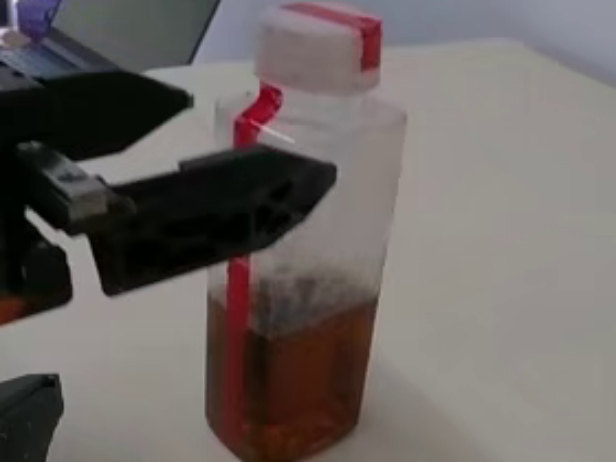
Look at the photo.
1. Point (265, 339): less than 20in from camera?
yes
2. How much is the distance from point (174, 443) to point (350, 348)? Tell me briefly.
Just about 3.0in.
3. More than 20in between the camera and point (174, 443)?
no
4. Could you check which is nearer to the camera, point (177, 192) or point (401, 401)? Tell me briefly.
That would be point (177, 192).
